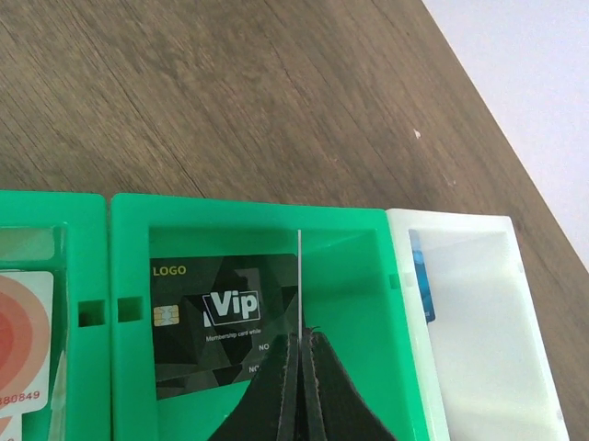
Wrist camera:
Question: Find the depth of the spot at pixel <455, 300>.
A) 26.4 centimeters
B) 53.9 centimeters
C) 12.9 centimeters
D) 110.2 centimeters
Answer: A)

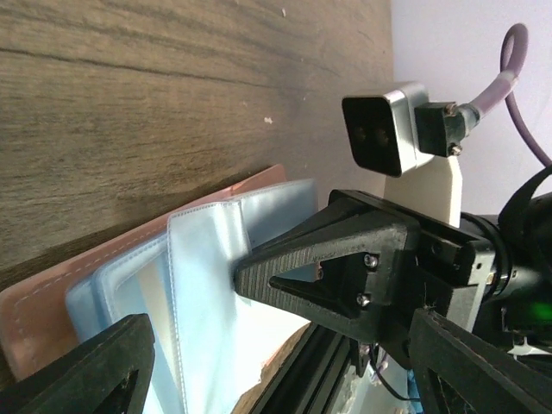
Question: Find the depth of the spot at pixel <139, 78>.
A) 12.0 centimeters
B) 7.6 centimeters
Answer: A)

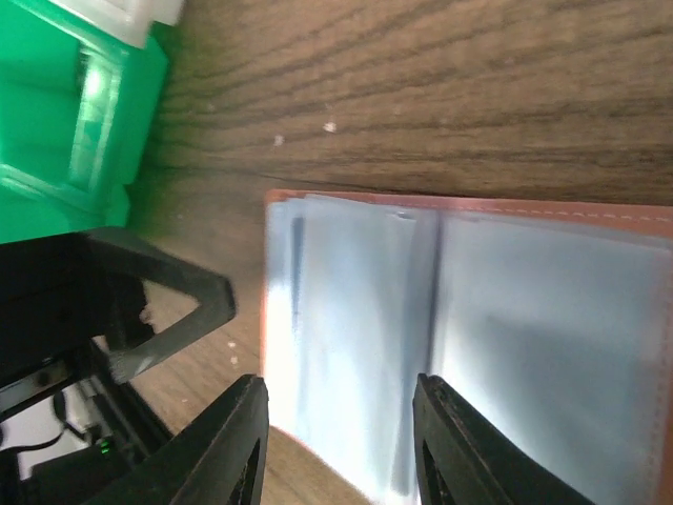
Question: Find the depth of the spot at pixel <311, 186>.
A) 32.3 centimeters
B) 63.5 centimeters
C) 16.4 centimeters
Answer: C)

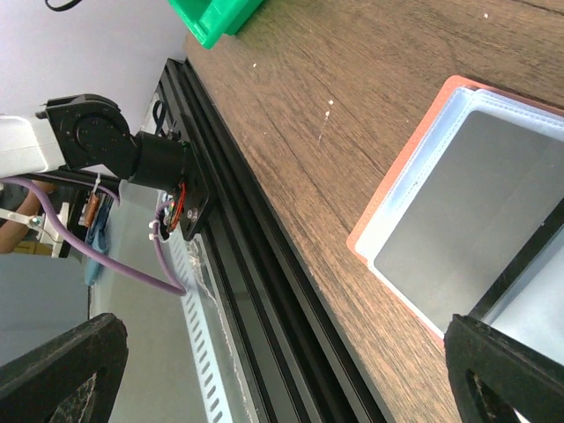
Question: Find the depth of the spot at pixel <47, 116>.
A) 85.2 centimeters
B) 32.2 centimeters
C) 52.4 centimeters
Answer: B)

